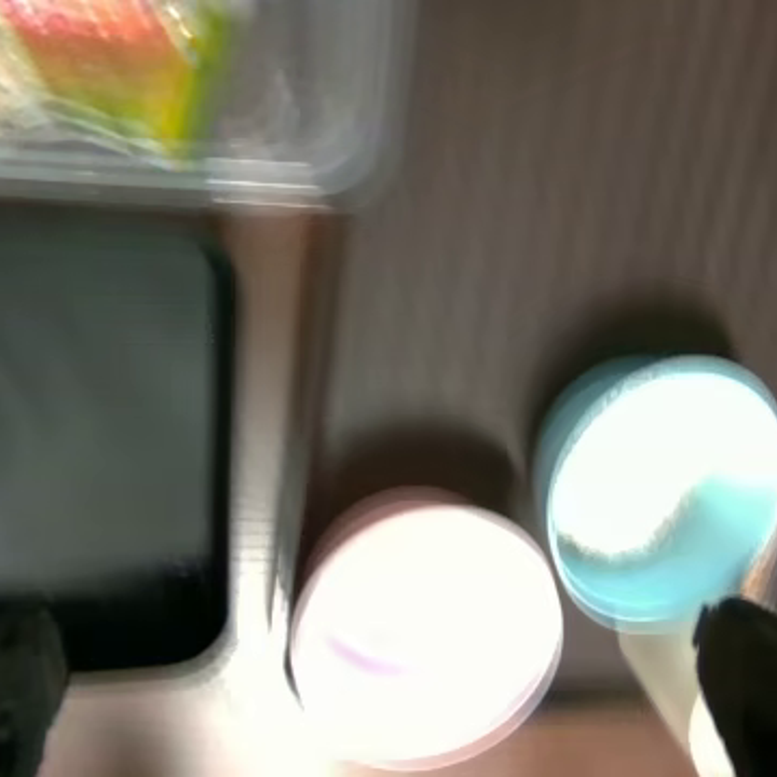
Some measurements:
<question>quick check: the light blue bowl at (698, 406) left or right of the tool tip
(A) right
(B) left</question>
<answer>A</answer>
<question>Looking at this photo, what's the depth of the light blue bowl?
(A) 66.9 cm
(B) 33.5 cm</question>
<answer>B</answer>
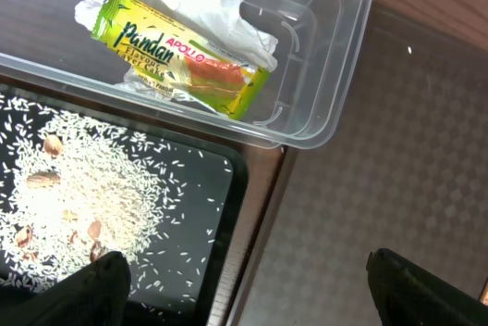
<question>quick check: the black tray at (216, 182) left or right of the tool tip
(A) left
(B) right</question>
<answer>A</answer>
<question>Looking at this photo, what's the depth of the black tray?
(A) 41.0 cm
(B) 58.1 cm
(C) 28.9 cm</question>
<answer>C</answer>
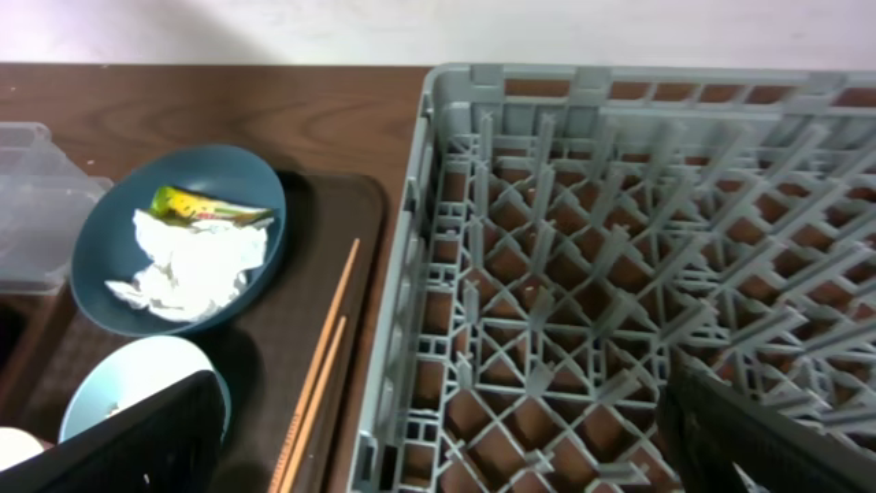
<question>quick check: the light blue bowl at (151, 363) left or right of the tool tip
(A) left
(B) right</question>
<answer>A</answer>
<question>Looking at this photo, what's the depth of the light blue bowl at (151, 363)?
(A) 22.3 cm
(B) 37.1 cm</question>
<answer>B</answer>
